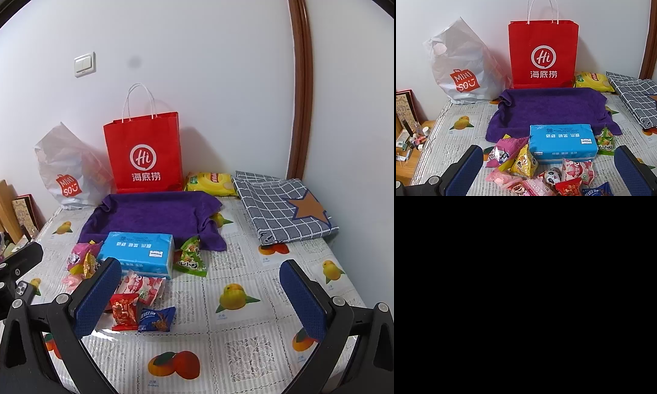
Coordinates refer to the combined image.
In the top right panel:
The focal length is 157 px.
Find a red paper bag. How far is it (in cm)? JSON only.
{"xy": [543, 54], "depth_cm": 50.9}
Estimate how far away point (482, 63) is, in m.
0.46
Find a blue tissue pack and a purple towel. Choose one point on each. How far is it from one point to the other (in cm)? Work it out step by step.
Blue tissue pack: pixel (563, 145), depth ≈ 33.4 cm
Purple towel: pixel (552, 110), depth ≈ 51.9 cm
Gap across the image ≈ 6.8 cm
Depth gap = 51.9 - 33.4 = 18.5 cm
Total distance = √(gap across the image² + depth gap²) = √(6.8² + 18.5²) = 19.7 cm
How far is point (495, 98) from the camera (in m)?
0.56
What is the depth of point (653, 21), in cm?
57.6
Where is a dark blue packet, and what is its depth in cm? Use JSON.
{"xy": [598, 195], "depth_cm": 26.4}
